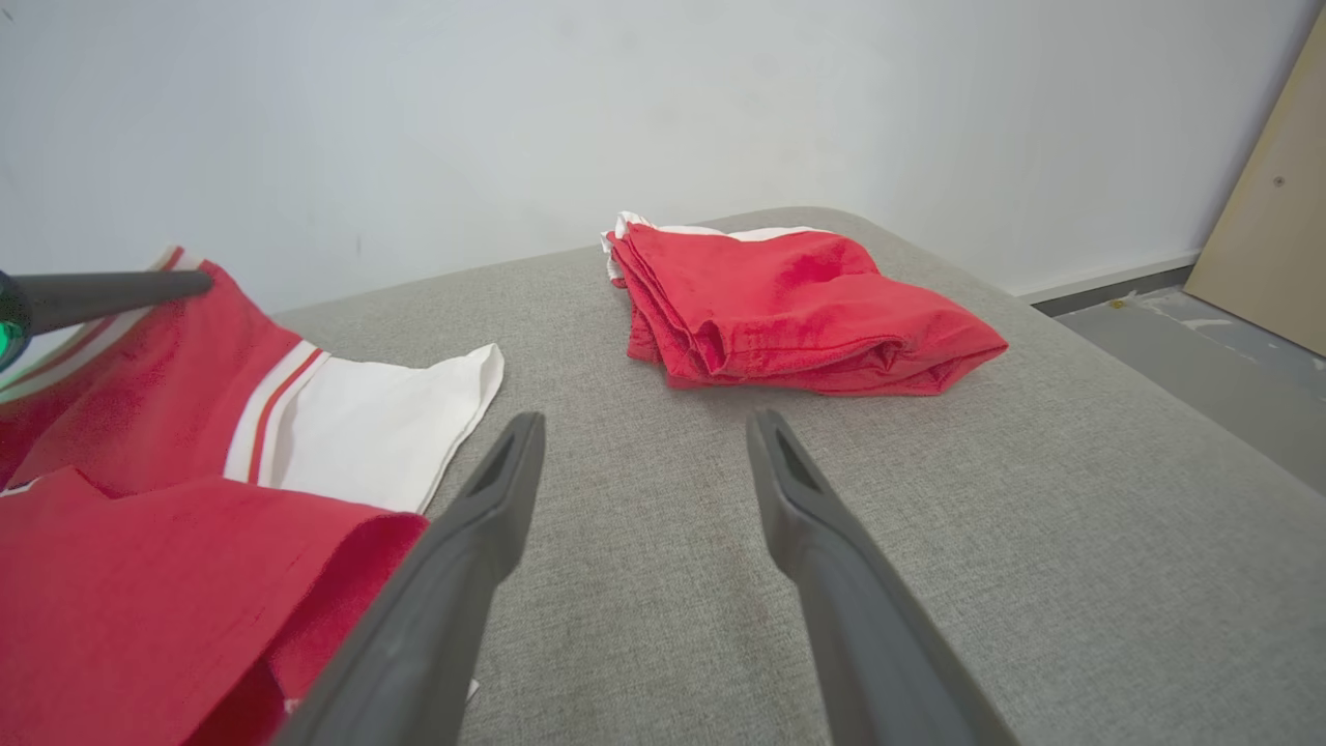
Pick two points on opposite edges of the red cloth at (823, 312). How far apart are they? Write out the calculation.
Actual span ≈ 15.7 cm
Edge pixels: (632, 305), (978, 318)
Apparent span = sqrt((978 - 632)^2 + (318 - 305)^2) = 346 px
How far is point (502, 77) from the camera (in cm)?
47.7
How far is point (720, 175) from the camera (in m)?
0.58
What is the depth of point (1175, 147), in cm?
69.4
